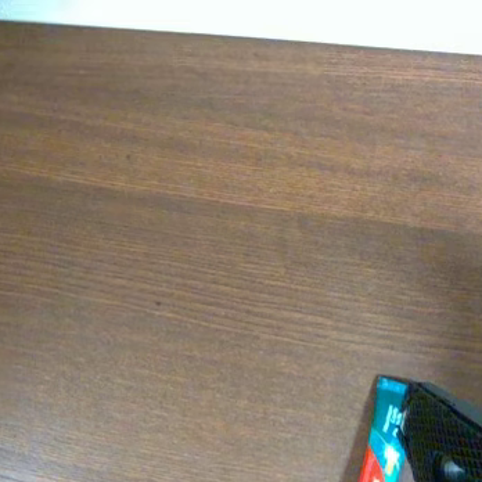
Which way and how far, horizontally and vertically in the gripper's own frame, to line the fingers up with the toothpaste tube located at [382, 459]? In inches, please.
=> Shift 5.5 inches to the right and 8.1 inches down.
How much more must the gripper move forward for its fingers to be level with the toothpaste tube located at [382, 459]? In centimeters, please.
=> About 15.4 centimeters along the axis.
